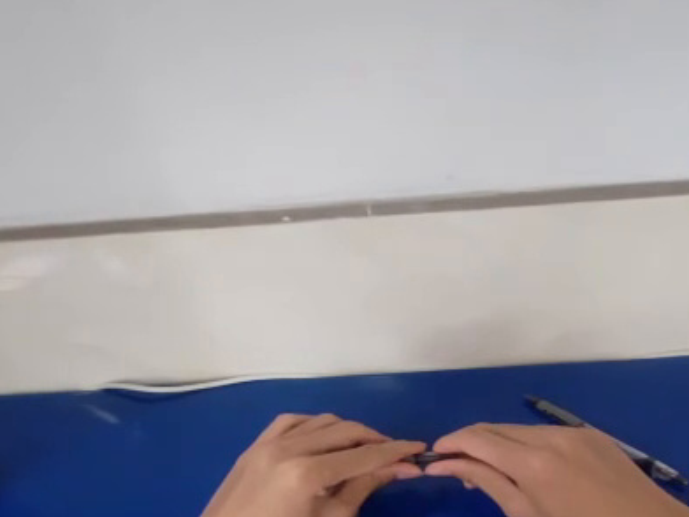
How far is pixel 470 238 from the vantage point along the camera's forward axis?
39.8 cm

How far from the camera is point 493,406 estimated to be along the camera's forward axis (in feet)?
1.653

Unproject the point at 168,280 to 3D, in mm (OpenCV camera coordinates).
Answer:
(-128, 23, 437)

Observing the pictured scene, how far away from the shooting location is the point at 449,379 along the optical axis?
1.627 feet

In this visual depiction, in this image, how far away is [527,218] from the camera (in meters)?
0.385

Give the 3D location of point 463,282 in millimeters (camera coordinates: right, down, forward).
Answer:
(87, 22, 419)

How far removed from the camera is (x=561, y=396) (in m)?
0.481

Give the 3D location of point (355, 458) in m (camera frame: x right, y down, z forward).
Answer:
(0.004, 0.144, 0.289)

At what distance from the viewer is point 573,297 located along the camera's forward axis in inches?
16.46

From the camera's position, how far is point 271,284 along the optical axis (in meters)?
0.436

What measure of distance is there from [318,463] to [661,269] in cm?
30.4

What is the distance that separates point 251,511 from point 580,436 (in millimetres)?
190

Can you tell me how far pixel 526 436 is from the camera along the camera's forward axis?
28.8 centimetres

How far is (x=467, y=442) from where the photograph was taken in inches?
11.82
